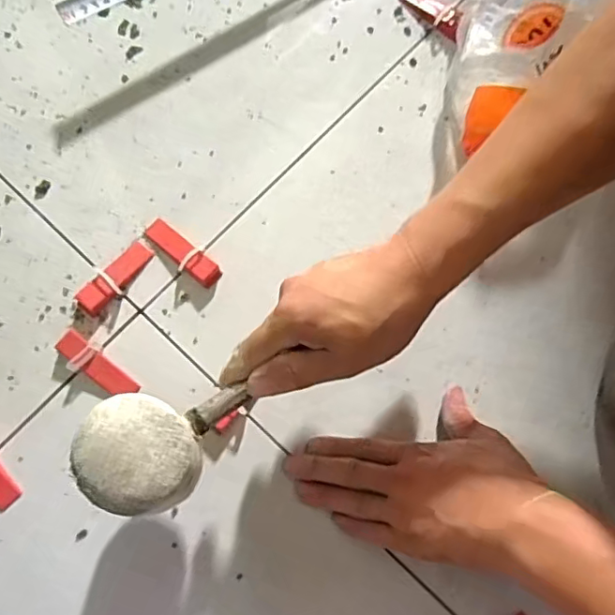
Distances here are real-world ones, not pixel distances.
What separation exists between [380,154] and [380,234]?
0.077 meters

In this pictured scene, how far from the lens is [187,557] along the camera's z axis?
421mm

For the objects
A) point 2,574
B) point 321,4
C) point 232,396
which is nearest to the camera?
point 232,396

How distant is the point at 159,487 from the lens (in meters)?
0.298

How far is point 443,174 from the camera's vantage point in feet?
1.694

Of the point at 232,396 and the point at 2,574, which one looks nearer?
the point at 232,396

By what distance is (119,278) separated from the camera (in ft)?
1.540

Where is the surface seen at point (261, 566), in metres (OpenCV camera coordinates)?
(-0.036, 0.200, 0.427)

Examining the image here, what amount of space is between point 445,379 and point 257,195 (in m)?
0.222

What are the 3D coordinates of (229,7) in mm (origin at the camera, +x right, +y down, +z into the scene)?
(-74, -279, 541)

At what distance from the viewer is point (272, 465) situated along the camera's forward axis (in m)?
0.446

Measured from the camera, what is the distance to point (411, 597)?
1.405 ft

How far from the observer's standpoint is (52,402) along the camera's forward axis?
0.441 metres

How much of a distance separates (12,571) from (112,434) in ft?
0.677

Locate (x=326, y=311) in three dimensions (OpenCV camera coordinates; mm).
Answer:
(11, 3, 334)

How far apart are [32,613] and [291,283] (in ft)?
1.046

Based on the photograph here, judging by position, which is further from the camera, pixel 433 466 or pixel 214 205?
pixel 214 205

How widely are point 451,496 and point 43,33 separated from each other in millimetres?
524

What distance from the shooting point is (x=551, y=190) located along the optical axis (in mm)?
324

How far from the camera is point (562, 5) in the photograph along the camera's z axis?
43.5cm

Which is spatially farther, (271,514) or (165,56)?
(165,56)

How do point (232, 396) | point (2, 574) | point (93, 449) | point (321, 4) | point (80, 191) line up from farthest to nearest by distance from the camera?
point (321, 4), point (80, 191), point (2, 574), point (232, 396), point (93, 449)

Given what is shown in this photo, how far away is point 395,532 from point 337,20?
1.481 feet
